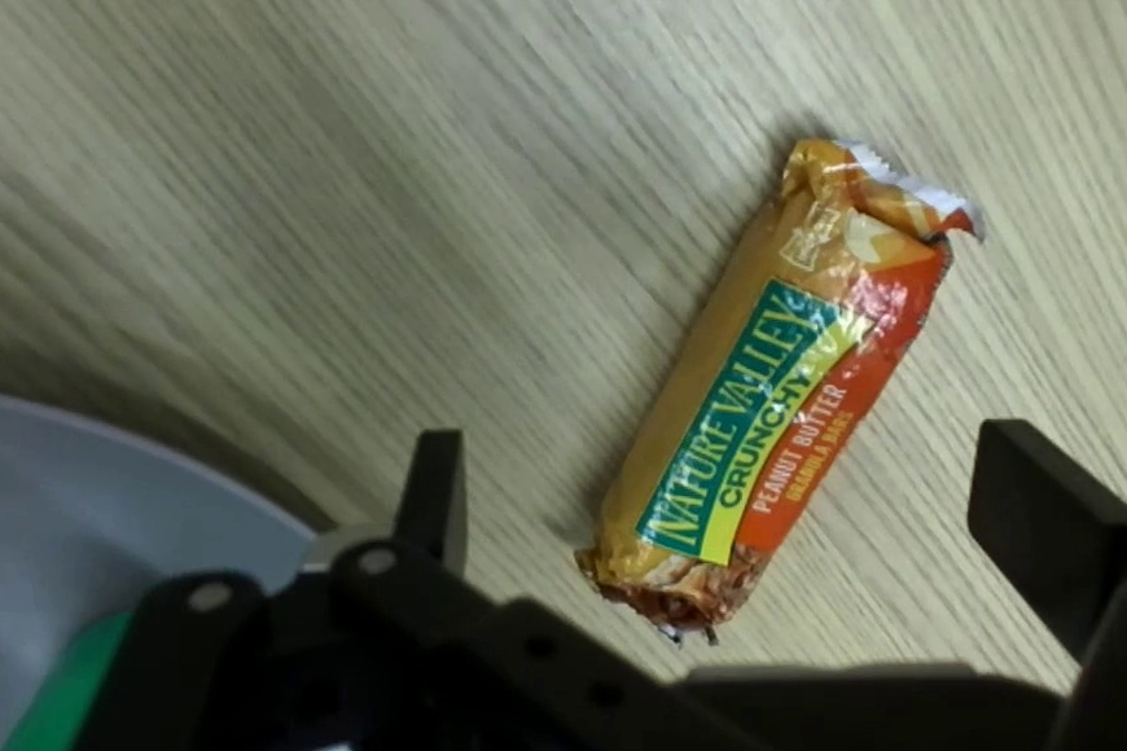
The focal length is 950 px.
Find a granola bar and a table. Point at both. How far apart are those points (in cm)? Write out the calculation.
Granola bar: at (767, 404), depth ≈ 20.5 cm
Table: at (328, 161), depth ≈ 19.5 cm
Gap across the image ≈ 10.6 cm
Depth gap = 20.5 − 19.5 = 1.0 cm
Distance = √(gap across the image² + depth gap²) = √(10.6² + 1.0²) = 10.6 cm
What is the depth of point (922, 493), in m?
0.26
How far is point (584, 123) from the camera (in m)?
0.20
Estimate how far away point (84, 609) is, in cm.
22.5
